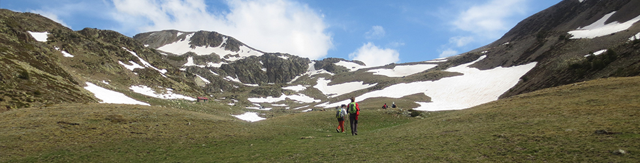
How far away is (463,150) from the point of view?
36.9ft

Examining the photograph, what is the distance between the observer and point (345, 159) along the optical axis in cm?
1191

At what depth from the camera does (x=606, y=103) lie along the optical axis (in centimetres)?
1806

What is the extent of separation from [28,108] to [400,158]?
29.2 metres

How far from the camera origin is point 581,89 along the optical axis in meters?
26.8

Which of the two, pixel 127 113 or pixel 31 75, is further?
pixel 31 75

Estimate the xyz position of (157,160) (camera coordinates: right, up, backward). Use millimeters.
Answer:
(-7794, -3764, -13359)

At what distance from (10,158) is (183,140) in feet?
24.2

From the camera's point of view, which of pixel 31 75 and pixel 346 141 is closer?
pixel 346 141

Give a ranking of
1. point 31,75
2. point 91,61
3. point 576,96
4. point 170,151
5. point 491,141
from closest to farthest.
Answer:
point 491,141, point 170,151, point 576,96, point 31,75, point 91,61

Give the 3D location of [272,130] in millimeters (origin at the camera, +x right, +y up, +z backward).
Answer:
(-4109, -4221, -23906)

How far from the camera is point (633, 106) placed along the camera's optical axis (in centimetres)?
1489

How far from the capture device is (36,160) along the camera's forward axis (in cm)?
1251

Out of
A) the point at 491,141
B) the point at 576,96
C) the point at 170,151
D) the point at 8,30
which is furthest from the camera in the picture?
the point at 8,30

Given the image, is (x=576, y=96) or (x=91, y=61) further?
(x=91, y=61)

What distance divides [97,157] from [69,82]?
1504 inches

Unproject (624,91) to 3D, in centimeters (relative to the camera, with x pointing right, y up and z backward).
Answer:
(2316, -77, -2123)

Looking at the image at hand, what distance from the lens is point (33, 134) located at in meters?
16.1

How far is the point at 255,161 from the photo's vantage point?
40.5ft

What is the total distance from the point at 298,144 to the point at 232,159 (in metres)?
4.59

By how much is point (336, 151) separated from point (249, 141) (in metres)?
7.41

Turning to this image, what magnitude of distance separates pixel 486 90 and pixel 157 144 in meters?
82.7

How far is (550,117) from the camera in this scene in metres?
16.2
